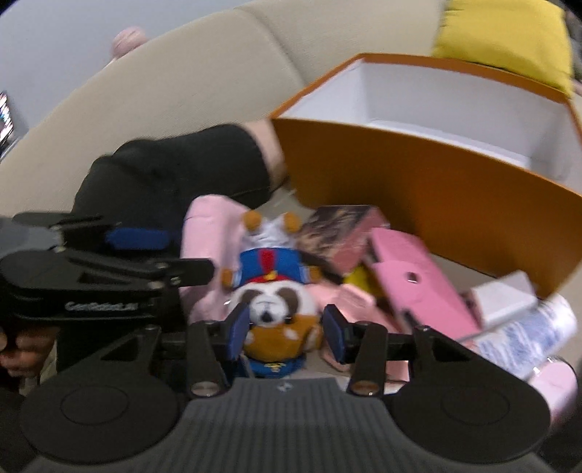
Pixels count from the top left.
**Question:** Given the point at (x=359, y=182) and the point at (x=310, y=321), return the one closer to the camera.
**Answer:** the point at (x=310, y=321)

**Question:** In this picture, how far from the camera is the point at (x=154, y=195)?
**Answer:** 219 mm

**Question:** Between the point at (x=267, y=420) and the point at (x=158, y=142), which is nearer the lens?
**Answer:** the point at (x=267, y=420)

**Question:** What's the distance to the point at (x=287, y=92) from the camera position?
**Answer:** 382 mm

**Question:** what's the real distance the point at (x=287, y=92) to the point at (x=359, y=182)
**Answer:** 261 mm

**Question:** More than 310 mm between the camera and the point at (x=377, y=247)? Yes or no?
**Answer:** no

